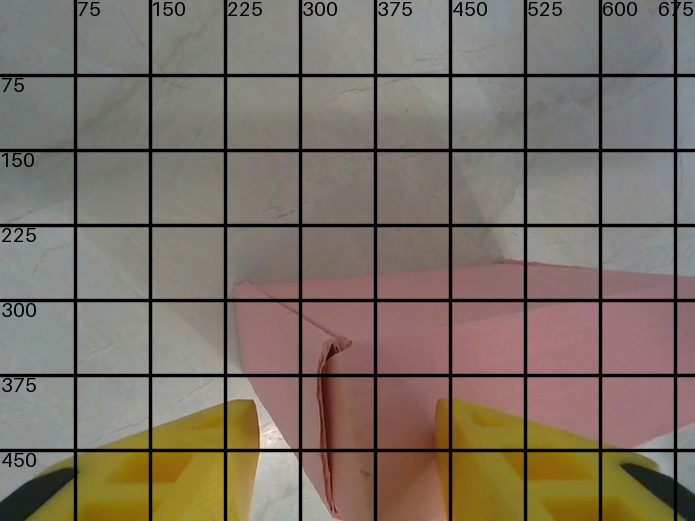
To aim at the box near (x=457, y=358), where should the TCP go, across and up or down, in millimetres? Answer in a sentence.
Slide 27 millimetres to the right and 8 millimetres up.

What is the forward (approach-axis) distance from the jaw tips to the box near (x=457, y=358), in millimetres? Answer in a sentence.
The box near (x=457, y=358) is 12 millimetres ahead.

